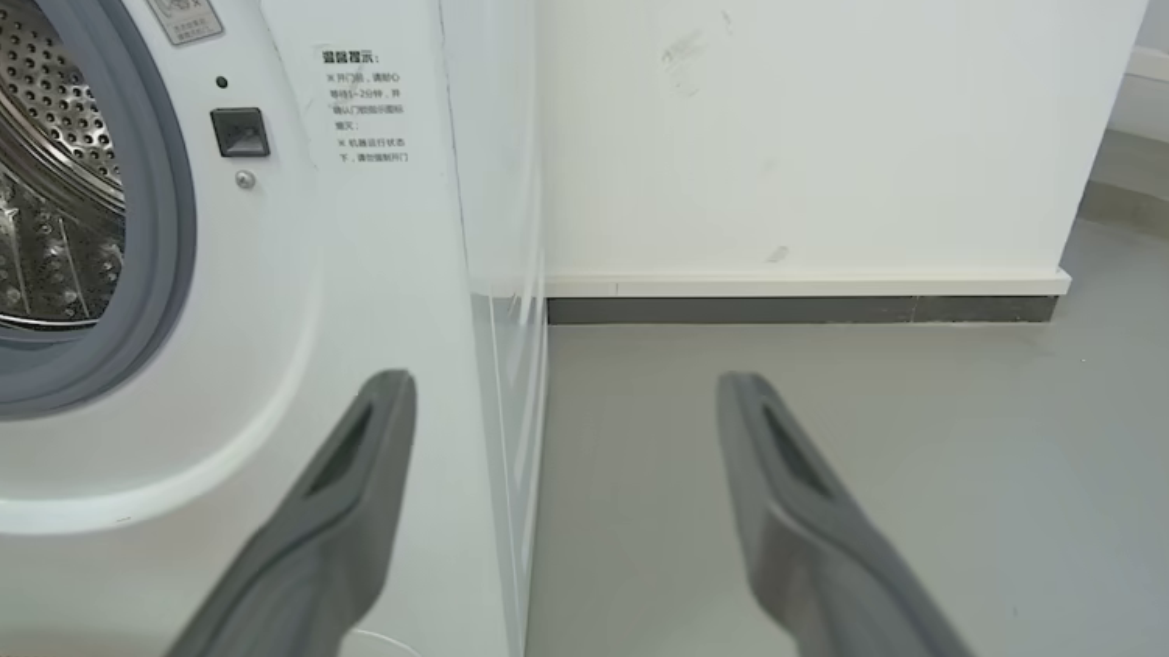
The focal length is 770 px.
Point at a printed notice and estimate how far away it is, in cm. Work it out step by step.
Position in the image: (360, 80)
Endpoints: (357, 50), (376, 164)
Apparent size = sqrt((376 - 357)^2 + (164 - 50)^2) = 116 px
Physical size ≈ 4.6 cm
Depth = focal length * physical size / apparent size = 770 * 4.6 / 116 = 30.5 cm
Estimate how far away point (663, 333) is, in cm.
106.5
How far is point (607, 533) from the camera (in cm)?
77.5
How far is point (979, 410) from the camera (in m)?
0.888
